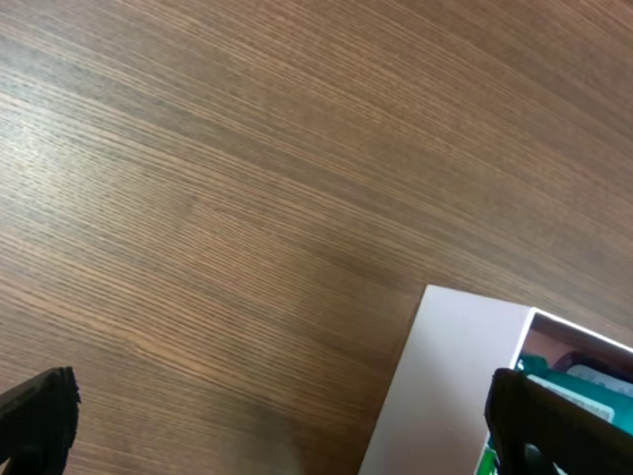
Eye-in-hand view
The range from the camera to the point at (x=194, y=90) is 26 centimetres.
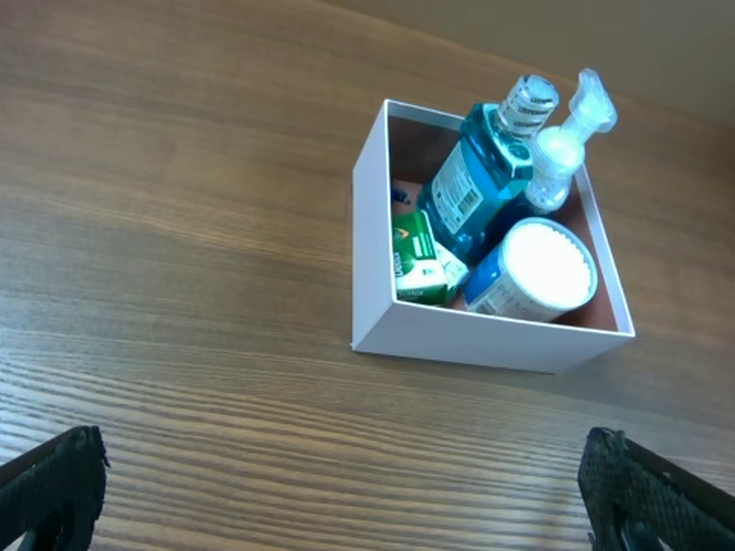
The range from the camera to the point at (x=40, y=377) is 31 centimetres.
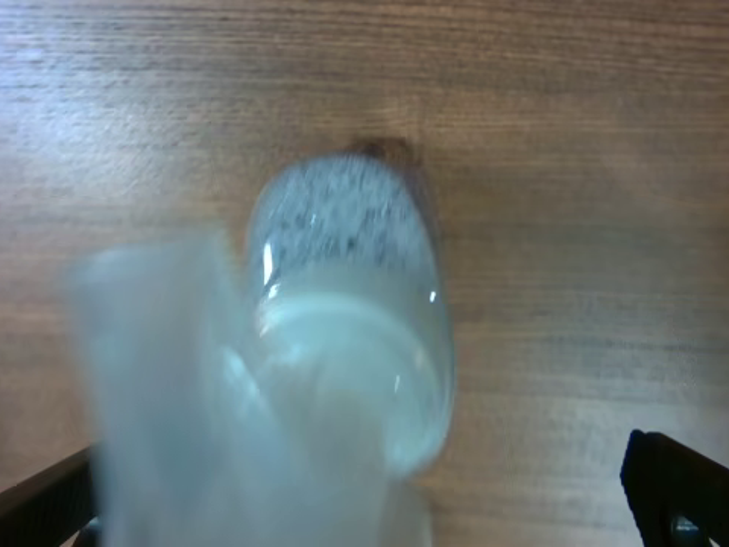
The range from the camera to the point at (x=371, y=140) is 20 centimetres.
